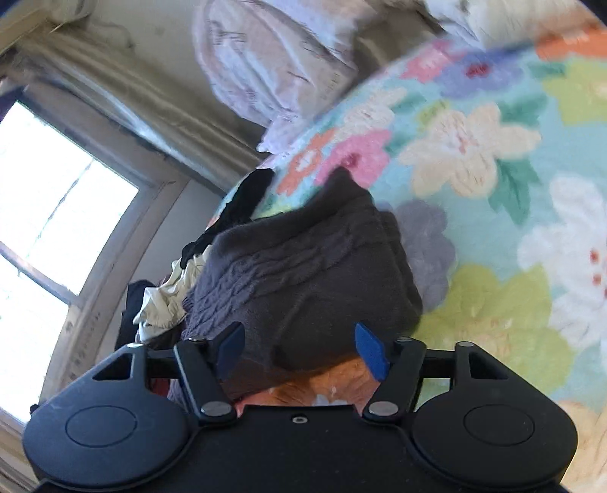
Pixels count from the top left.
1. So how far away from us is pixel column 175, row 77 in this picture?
119.8 cm.
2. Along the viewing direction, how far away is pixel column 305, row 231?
28.3 cm.
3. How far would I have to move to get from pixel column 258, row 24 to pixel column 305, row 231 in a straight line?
70.5 cm.
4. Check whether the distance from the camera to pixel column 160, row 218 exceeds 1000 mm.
Yes.
